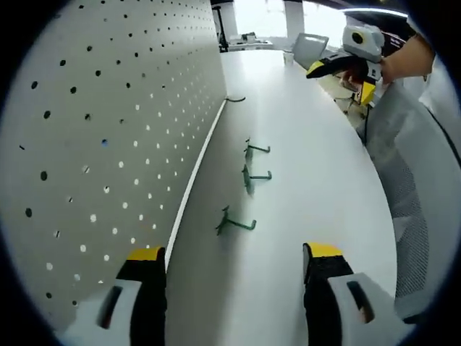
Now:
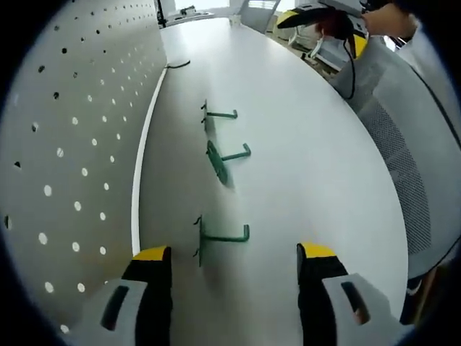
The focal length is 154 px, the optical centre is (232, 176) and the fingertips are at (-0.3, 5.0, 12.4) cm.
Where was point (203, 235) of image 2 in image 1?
[226, 218]
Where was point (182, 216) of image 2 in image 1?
[215, 203]
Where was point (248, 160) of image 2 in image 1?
[269, 182]
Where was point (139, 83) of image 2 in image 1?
[197, 107]
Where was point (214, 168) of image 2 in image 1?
[244, 181]
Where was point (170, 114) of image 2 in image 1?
[223, 141]
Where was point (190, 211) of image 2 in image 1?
[222, 201]
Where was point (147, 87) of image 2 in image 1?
[206, 113]
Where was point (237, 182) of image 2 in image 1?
[256, 193]
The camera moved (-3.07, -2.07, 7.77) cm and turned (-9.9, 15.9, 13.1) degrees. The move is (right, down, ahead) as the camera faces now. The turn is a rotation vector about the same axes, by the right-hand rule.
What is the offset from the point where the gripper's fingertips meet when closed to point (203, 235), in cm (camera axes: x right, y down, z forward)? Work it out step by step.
Match in image 1: (226, 218)
Lens distortion: small
With the camera's turn undone = (226, 218) rotated by (9.9, -15.9, -13.1) degrees = (190, 197)
Parallax in y = 197 - 235 = -38 px
Pixels from centre = 197 - 176 = 21 px
Depth = (focal length · move down - pixels from centre · move ahead) / parallax = (154 · (-2.07) - 21 · 7.77) / (-38) = (-318.78 - 163.17) / (-38) = -481.95 / (-38) = 12.7 cm
Right of the camera ≈ -2.6 cm
Down from the camera ≈ 5.3 cm
From the fingertips = (right, down, depth) - fingertips = (-2.6, 5.3, 12.7) - (-0.3, 5.0, 12.4) = (-2.3, 0.3, 0.3) cm
Between the fingers? maybe
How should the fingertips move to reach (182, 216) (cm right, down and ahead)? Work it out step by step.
Match in image 1: (215, 203)
Lens distortion: small
With the camera's turn undone = (215, 203) rotated by (9.9, -15.9, -13.1) degrees = (174, 185)
Parallax in y = 185 - 216 = -31 px
Pixels from centre = 185 - 176 = 9 px
Depth = (focal length · move down - pixels from centre · move ahead) / parallax = (154 · (-2.07) - 9 · 7.77) / (-31) = (-318.78 - 69.93) / (-31) = -388.71 / (-31) = 12.5 cm
Right of the camera ≈ -4.4 cm
Down from the camera ≈ 3.4 cm
From the fingertips = (right, down, depth) - fingertips = (-4.4, 3.4, 12.5) - (-0.3, 5.0, 12.4) = (-4.1, -1.6, 0.1) cm
Between the fingers? maybe
